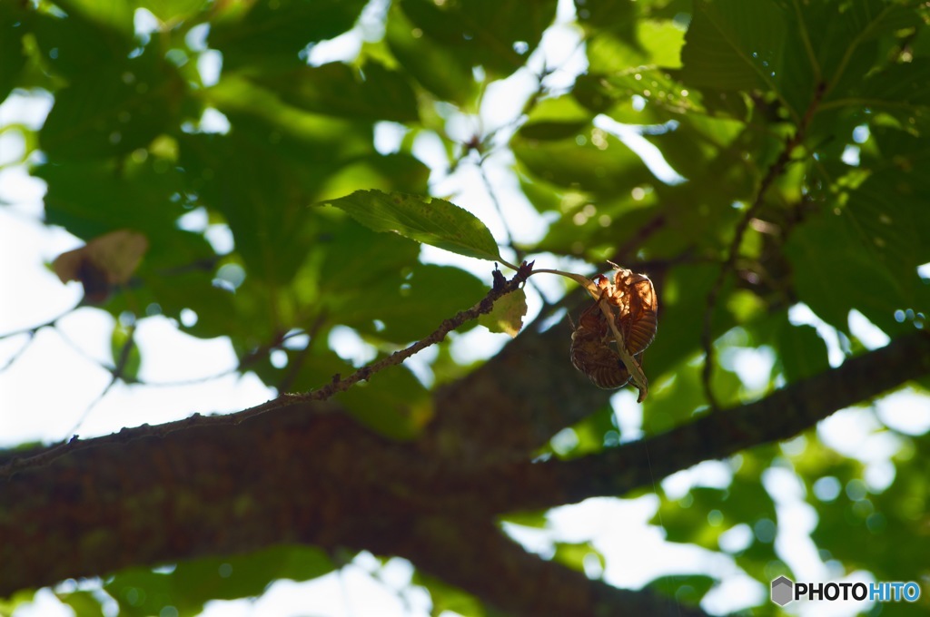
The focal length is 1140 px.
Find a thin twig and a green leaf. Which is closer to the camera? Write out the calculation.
Thin twig: pixel (737, 243), depth ≈ 47.1 cm
Green leaf: pixel (420, 220), depth ≈ 34.7 cm
Compare the depths: 34.7 < 47.1
Closer: green leaf
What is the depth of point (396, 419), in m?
0.549
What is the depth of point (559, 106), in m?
0.560
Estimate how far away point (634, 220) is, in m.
0.572
